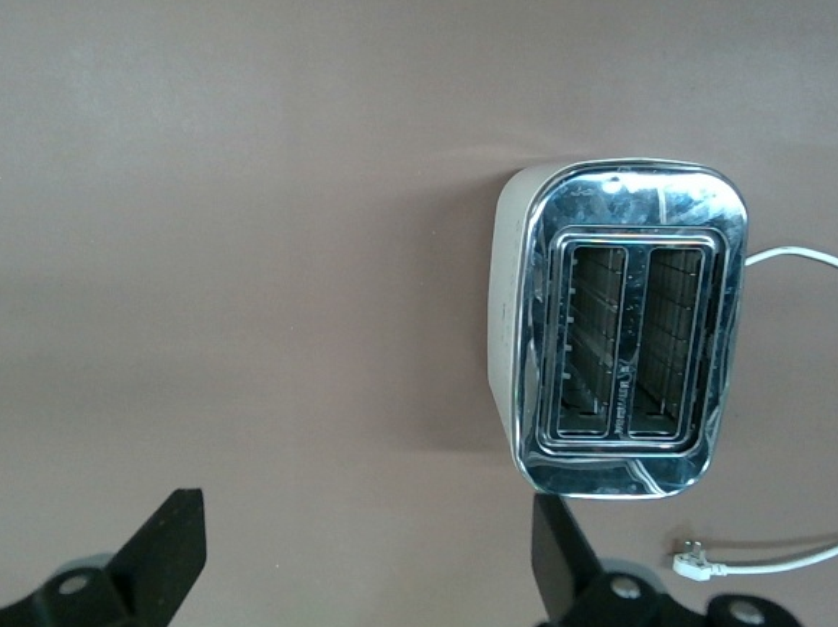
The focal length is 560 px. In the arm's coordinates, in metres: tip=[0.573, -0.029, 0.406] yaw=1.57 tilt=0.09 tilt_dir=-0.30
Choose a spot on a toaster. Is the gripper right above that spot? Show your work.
Toaster: at (619, 332)
Where the gripper would land: (406, 279)
Error right in the picture ≈ 0.152 m
Error up in the picture ≈ -0.009 m
Picture right, in the arm's axes = (cos(yaw), sin(yaw)) = (cos(1.57), sin(1.57)) = (0.001, 1.000)
Picture up, in the arm's axes = (-sin(yaw), cos(yaw)) = (-1.000, 0.001)
Move = error right × picture right + error up × picture up = 0.152 × (0.001, 1.000) + (-0.009) × (-1.000, 0.001) = (0.009, 0.152) m
Target = tip + move = (0.573, -0.029) + (0.009, 0.152) = (0.582, 0.123) m
Distance to move = √(0.009² + 0.152²) = 0.152 m
Lined up (within 0.02 m)? 0.152 ≥ 0.02, so no
